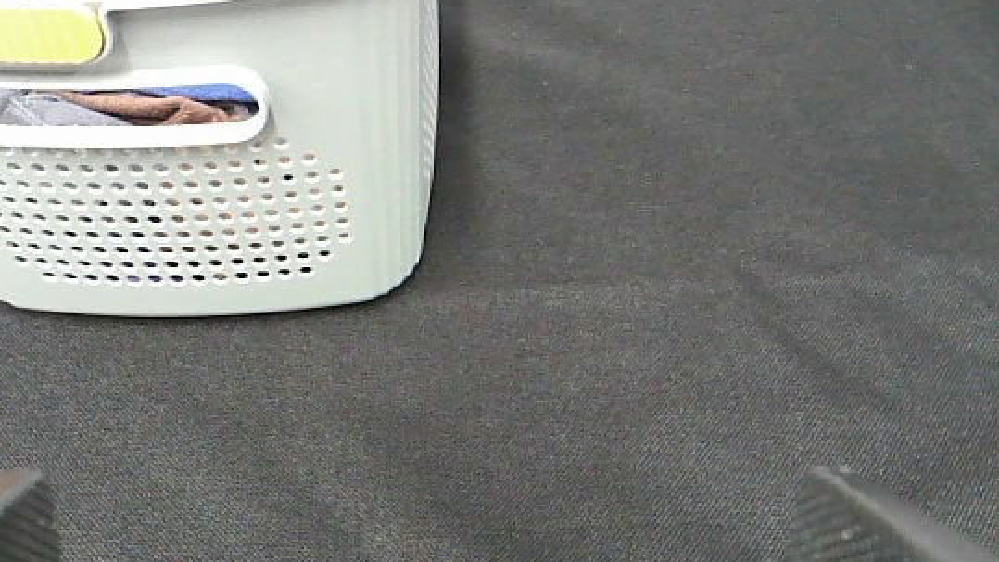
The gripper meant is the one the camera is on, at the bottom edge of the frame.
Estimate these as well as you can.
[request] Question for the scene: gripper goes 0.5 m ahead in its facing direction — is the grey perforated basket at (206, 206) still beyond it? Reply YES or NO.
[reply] NO
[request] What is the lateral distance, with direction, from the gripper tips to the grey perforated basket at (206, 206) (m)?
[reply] Left 0.092 m
